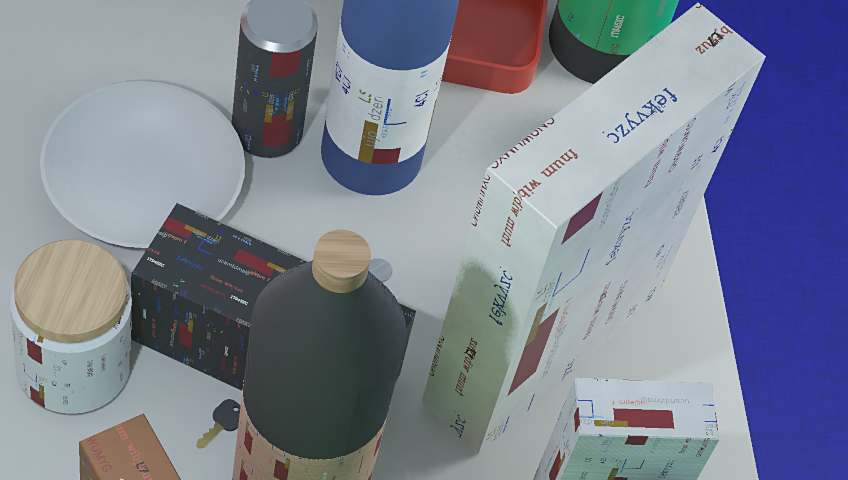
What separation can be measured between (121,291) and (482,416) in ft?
0.823

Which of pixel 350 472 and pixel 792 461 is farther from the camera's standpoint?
pixel 792 461

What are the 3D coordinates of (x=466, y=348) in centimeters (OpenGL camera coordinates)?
(2.7, -7.0, -125.9)

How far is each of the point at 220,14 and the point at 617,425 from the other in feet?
1.689

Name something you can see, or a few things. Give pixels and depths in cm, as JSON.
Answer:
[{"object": "bowl", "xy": [140, 160], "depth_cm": 142.4}, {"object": "box", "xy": [585, 223], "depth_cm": 113.8}]

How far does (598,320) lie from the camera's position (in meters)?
1.333

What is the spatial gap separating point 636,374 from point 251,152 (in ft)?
1.059

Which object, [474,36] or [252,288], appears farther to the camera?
[474,36]

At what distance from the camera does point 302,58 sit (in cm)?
135.2

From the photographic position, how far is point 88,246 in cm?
125.7

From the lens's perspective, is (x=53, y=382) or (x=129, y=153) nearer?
(x=53, y=382)

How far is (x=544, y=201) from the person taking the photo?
1.108m

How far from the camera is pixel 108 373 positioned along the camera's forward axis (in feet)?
4.199

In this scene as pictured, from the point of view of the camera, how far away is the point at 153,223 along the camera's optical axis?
139.6cm

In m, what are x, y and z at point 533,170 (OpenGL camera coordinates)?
(0.062, 0.040, -1.119)

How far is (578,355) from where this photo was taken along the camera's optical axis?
1.360 m

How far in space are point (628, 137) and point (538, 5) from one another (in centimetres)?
43.4

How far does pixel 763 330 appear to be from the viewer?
2237 mm
